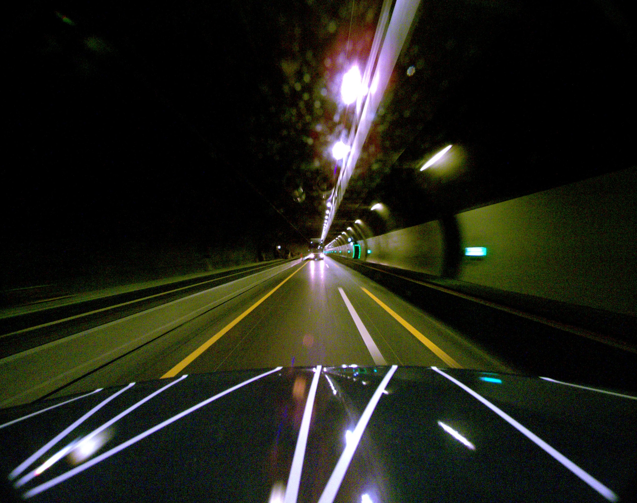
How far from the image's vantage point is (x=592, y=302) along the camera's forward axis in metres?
5.09

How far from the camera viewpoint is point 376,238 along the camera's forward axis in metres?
24.6

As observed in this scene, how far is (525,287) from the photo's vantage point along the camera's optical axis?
6791mm

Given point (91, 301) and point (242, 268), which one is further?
point (242, 268)

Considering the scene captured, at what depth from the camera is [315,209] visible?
33958 mm

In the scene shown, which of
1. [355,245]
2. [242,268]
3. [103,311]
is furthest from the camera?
[355,245]

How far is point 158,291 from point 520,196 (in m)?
14.8

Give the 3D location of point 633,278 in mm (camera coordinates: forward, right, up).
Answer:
(4516, 6339, -499)

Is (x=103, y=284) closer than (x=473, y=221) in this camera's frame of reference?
No

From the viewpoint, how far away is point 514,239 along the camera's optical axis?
288 inches

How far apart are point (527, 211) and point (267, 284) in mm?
10800

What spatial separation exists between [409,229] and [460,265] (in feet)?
18.5

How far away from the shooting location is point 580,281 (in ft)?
17.8

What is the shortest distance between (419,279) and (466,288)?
9.66ft

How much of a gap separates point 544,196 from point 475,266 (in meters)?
3.65

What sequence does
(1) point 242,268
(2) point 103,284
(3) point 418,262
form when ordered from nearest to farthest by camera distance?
(2) point 103,284 < (3) point 418,262 < (1) point 242,268

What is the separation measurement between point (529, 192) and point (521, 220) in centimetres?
96

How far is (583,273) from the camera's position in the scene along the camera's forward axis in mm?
5382

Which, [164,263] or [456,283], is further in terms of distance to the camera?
[164,263]

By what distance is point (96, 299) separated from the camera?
8866 millimetres

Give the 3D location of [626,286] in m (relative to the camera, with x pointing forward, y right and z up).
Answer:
(4.62, 6.32, -0.67)

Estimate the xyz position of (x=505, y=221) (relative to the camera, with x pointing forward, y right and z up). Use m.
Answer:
(7.49, 6.22, 1.10)

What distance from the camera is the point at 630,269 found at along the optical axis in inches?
180
